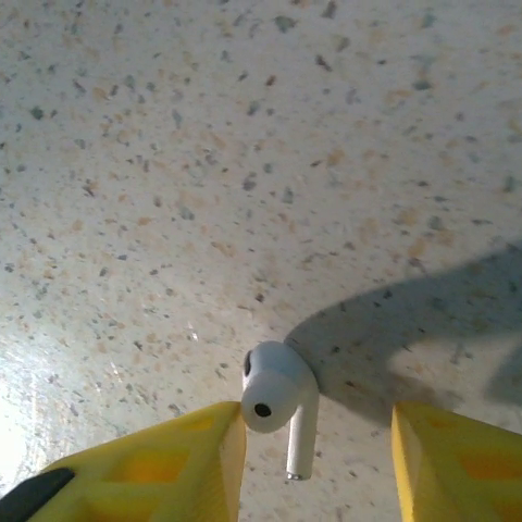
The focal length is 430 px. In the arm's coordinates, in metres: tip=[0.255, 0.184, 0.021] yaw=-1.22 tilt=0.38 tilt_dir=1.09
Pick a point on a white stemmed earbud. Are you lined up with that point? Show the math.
White stemmed earbud: pixel (278, 397)
Where the gripper would land: (330, 397)
Error right in the picture ≈ -0.009 m
Error up in the picture ≈ 0.005 m
Picture right, in the arm's axes = (cos(yaw), sin(yaw)) = (cos(-1.22), sin(-1.22)) = (0.344, -0.939)
Picture up, in the arm's axes = (-sin(yaw), cos(yaw)) = (0.939, 0.344)
Move = error right * picture right + error up * picture up = -0.009 * (0.344, -0.939) + 0.005 * (0.939, 0.344) = (0.002, 0.010) m
Goal = tip + move = (0.255, 0.184) + (0.002, 0.010) = (0.257, 0.194) m
Distance to move = sqrt(0.002^2 + 0.010^2) = 0.010 m
Lined up (within 0.02 m)? 0.010 < 0.02, so yes
